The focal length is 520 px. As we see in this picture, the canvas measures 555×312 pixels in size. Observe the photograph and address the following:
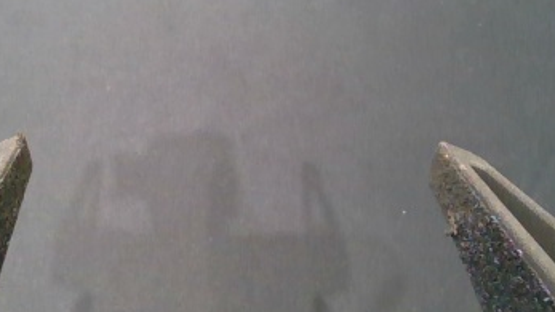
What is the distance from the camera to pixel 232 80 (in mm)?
276

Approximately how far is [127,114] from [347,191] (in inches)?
4.57

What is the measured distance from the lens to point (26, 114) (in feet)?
0.816

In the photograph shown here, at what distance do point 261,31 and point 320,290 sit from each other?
0.144 meters

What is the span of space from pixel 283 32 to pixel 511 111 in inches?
4.90

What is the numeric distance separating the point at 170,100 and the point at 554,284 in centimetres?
20.7

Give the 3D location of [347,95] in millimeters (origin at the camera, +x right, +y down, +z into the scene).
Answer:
(35, -32, 283)

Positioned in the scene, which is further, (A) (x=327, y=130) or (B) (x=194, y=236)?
(A) (x=327, y=130)

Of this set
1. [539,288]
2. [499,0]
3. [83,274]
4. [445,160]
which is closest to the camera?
[539,288]

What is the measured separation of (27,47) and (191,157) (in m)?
0.111

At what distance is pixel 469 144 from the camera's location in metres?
0.280

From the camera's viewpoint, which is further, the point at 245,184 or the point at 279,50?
the point at 279,50

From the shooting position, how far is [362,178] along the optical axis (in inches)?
10.37

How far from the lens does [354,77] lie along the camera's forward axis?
28.8 cm

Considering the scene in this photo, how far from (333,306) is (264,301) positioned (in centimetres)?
3.0

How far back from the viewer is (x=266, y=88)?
10.90 inches

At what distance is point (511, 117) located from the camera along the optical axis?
29.1 centimetres

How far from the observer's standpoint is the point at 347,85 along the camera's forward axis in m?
0.285

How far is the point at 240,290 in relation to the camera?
0.231m

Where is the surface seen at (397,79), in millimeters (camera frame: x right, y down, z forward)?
(62, -41, 291)

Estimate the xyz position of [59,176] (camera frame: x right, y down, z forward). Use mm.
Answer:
(-105, 10, 238)

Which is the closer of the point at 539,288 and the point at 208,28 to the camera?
the point at 539,288

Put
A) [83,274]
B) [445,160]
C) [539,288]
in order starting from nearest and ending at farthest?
[539,288]
[445,160]
[83,274]
